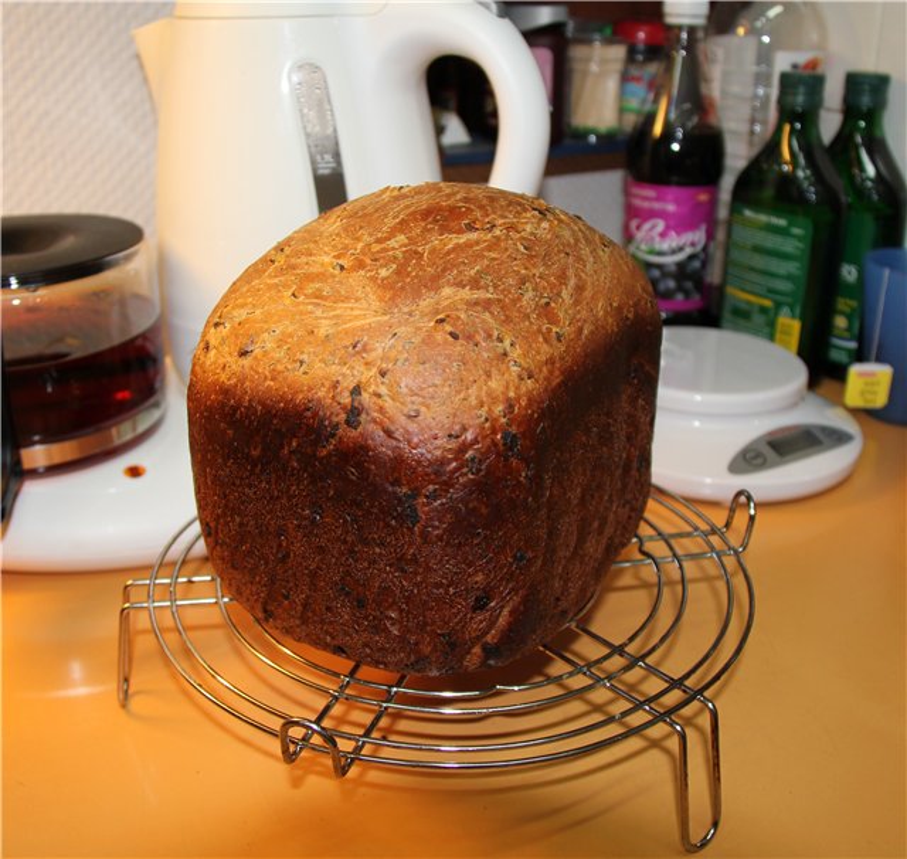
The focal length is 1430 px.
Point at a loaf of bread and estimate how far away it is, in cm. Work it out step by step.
Position in the image: (427, 425)
Edges: (282, 630), (571, 217)
Span in pixels = √((571 - 282)² + (630 - 217)²) = 504 px
Real span ≈ 23.4 cm
Depth = focal length × real span / span in pixels = 1430 × 23.4 / 504 = 66.4 cm
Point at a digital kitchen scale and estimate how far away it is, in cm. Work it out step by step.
Position in the image: (744, 421)
Edges: (659, 380), (851, 471)
Span in pixels = √((851 - 659)² + (471 - 380)²) = 212 px
Real span ≈ 13.6 cm
Depth = focal length × real span / span in pixels = 1430 × 13.6 / 212 = 91.7 cm
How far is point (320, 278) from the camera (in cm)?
67.2
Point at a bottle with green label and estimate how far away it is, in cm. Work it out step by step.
Position in the image: (787, 230)
Edges: (798, 71), (809, 380)
Span in pixels = √((809 - 798)² + (380 - 71)²) = 309 px
Real span ≈ 21.7 cm
Depth = focal length × real span / span in pixels = 1430 × 21.7 / 309 = 100.4 cm
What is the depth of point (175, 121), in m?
0.850
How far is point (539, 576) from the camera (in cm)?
67.2
